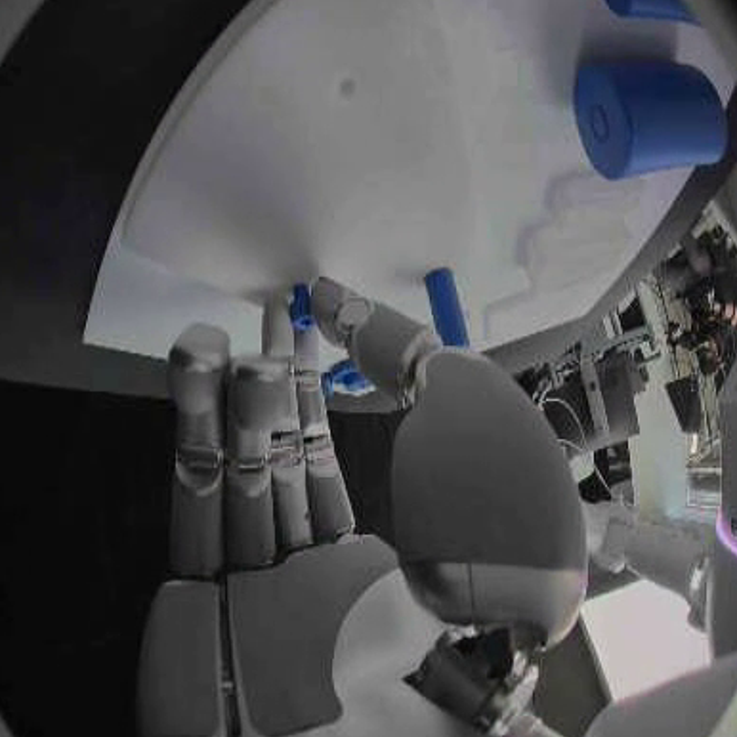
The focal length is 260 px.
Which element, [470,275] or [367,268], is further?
[470,275]

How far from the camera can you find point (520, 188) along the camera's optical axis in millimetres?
99

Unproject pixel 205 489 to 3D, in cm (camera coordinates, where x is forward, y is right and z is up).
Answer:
(6.9, -5.3, -3.1)

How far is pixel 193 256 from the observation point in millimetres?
82

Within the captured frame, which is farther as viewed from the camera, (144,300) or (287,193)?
(144,300)

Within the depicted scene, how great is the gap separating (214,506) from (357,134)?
0.343 feet

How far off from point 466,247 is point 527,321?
18.1cm

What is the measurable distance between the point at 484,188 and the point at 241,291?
11.7cm

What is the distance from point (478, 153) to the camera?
8.2 cm

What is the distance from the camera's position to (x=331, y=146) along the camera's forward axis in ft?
0.220

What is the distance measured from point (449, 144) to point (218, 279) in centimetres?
10.1

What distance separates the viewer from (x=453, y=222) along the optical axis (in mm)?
114

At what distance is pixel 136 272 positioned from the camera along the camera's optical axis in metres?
0.086

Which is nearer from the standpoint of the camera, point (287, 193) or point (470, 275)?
point (287, 193)

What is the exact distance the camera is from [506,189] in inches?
3.94

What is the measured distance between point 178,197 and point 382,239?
0.083 m

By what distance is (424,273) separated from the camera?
0.150 meters

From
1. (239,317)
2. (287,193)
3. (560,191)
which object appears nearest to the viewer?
(287,193)

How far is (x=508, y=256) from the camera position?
0.149 m

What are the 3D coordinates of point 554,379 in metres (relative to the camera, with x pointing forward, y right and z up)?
(1.033, 0.883, -0.027)

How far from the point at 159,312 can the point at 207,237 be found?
0.073 m

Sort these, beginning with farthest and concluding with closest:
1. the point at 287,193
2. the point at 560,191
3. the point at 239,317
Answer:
the point at 239,317, the point at 560,191, the point at 287,193

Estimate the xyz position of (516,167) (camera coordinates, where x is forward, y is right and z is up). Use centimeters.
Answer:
(8.9, 6.4, 7.1)
